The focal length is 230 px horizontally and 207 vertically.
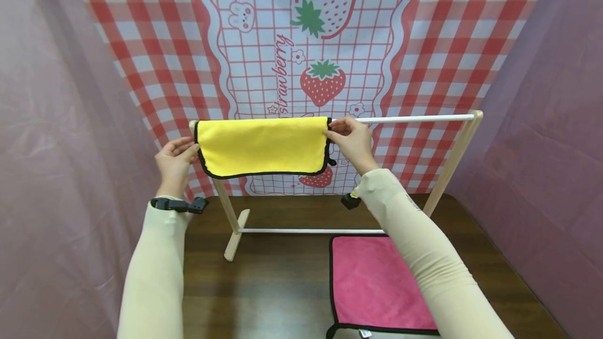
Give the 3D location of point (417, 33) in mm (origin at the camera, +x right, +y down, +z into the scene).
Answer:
(291, -361, 549)

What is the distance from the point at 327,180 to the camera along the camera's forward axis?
873 millimetres

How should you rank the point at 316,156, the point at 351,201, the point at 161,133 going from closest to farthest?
the point at 351,201
the point at 316,156
the point at 161,133

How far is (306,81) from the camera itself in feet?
2.046

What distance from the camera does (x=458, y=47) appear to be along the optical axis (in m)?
0.581

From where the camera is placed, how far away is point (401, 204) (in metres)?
0.362

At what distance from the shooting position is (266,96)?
641 millimetres

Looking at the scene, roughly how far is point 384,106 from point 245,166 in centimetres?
45.3

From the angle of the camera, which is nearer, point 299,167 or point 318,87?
point 299,167

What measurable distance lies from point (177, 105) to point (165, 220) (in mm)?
453

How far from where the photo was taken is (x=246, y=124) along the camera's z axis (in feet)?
1.603

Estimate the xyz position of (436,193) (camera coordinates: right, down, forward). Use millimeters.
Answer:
(374, 72, 609)

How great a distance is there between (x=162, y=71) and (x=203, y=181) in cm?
44.5

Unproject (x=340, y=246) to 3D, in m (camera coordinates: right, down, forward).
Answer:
(0.140, 0.269, 0.715)

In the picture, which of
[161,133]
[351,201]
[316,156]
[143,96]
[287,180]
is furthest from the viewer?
[287,180]

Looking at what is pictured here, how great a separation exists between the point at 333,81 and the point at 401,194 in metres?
0.413

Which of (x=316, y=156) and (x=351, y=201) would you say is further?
(x=316, y=156)

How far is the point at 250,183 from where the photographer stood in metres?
0.898

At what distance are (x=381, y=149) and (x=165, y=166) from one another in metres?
0.653

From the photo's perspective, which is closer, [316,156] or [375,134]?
[316,156]

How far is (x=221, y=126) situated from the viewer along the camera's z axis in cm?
49.0

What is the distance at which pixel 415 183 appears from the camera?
0.873 meters

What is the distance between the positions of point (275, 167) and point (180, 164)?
198 millimetres
